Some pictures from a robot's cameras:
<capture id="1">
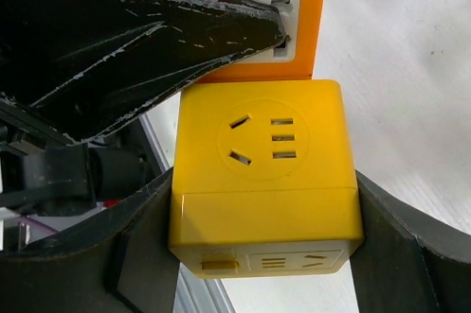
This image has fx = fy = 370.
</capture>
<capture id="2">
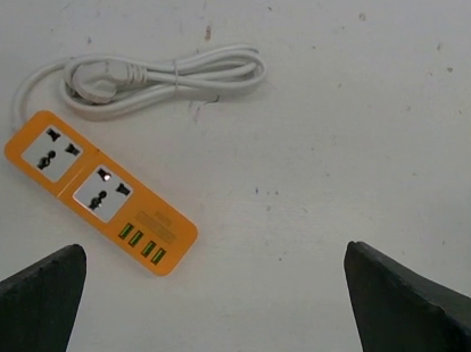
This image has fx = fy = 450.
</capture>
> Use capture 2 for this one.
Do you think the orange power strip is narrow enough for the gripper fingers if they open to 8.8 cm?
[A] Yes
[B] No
A
